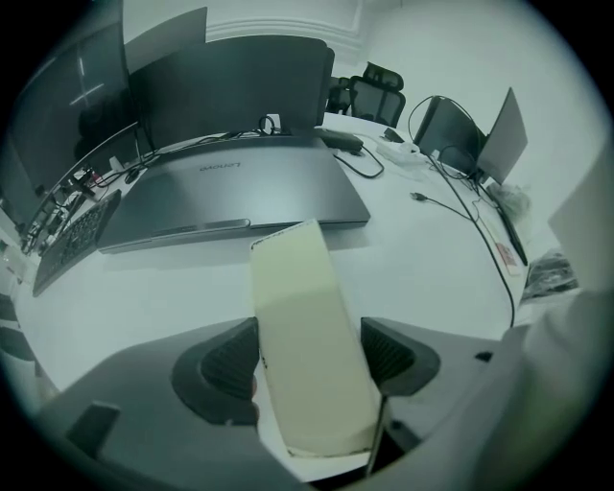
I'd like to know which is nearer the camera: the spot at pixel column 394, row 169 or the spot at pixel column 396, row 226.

the spot at pixel column 396, row 226

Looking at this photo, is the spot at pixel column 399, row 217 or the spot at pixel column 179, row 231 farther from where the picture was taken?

the spot at pixel column 399, row 217

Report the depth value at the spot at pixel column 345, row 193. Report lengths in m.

0.169 meters

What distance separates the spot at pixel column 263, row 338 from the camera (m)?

0.080 meters

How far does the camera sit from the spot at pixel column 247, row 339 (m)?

0.069 meters

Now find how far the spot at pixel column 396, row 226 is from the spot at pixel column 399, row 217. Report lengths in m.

0.026 meters

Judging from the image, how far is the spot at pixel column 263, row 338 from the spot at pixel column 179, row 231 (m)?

0.124 meters

